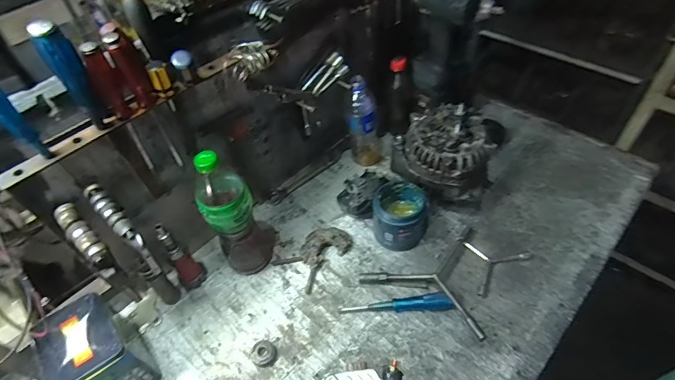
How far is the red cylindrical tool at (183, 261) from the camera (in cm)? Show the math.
Edge pixels: (159, 223), (196, 288)
Physical span parallel to the image plane ~ 12.8 cm
Apparent span = sqrt((196 - 159)**2 + (288 - 223)**2) = 75 px
Focal length ~ 390 px
Depth = focal length * physical span / apparent span = 390 * 12.8 / 75 = 66.6 cm
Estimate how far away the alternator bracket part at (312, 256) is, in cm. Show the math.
Edge pixels: (352, 238), (305, 290)
Physical span parallel to the image plane ~ 13.1 cm
Apparent span = sqrt((352 - 305)**2 + (290 - 238)**2) = 70 px
Depth = focal length * physical span / apparent span = 390 * 13.1 / 70 = 73.0 cm
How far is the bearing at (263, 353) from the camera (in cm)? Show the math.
Edge pixels: (263, 339), (263, 367)
Physical span parallel to the image plane ~ 4.4 cm
Apparent span = 367 - 339 = 28 px
Depth = focal length * physical span / apparent span = 390 * 4.4 / 28 = 61.3 cm
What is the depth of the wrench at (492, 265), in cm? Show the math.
Edge pixels: (457, 239), (532, 256)
Physical span parallel to the image plane ~ 13.8 cm
Apparent span = sqrt((532 - 457)**2 + (256 - 239)**2) = 77 px
Depth = focal length * physical span / apparent span = 390 * 13.8 / 77 = 69.9 cm
